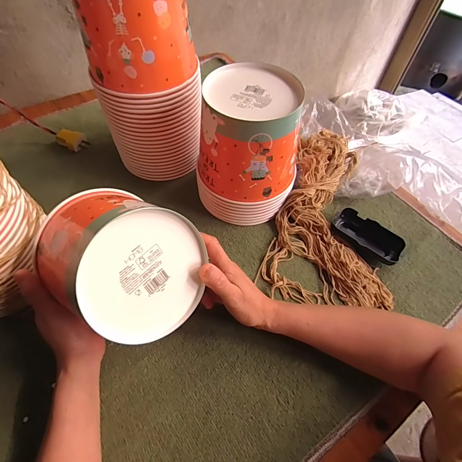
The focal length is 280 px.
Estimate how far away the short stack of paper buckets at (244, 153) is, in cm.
43.4
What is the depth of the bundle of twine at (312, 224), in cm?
46.8
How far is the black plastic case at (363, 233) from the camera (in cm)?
45.2
